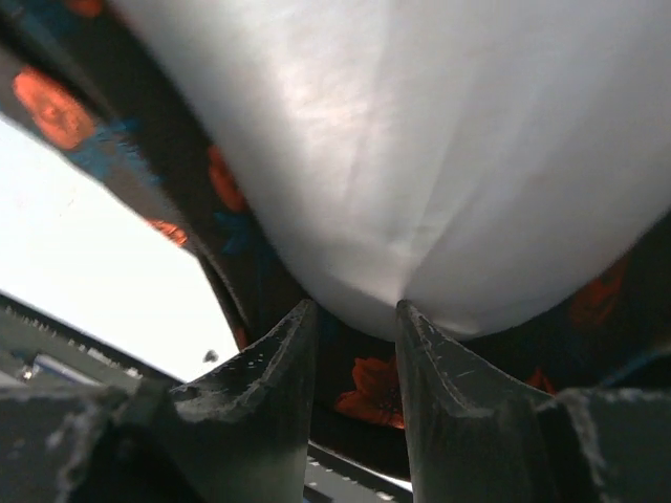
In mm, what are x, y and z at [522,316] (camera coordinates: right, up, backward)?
(57, -20, -134)

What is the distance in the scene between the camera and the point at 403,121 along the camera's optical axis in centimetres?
11.0

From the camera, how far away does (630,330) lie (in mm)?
107

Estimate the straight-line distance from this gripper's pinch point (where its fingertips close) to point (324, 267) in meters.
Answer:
0.017

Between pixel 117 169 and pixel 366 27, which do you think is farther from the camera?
pixel 117 169

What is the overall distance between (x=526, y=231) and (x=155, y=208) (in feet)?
0.352

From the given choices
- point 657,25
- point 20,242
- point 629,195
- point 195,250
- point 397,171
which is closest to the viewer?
point 657,25

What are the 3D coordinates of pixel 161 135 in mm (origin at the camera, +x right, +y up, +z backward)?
(-48, 32, -129)

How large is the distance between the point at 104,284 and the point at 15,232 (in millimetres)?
52

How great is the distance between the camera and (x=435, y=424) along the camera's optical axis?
85mm

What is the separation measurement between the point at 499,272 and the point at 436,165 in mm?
37

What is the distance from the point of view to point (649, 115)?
87 mm

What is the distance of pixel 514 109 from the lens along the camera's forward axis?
9.8 centimetres

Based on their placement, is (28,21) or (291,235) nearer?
(28,21)

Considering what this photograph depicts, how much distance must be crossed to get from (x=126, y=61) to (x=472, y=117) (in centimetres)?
9.2

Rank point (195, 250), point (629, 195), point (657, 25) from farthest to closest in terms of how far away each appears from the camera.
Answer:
1. point (195, 250)
2. point (629, 195)
3. point (657, 25)

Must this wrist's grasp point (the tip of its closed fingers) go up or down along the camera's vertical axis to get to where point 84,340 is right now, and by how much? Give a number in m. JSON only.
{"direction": "down", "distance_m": 0.037}

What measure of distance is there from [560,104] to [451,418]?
0.069 metres

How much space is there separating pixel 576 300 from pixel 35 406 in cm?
12.3

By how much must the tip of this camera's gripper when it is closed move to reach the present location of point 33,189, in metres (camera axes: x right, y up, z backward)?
(-0.136, 0.045, -0.049)

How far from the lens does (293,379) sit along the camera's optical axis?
10.9cm

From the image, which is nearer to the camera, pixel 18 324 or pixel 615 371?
pixel 615 371

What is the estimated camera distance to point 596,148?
0.095 meters

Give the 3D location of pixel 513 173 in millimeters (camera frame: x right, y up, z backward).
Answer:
(43, 19, -107)

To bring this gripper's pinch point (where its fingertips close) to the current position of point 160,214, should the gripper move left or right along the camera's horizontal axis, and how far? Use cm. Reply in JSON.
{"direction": "left", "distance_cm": 6.0}

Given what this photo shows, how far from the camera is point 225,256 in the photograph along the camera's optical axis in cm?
14.5

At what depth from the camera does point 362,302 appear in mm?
159
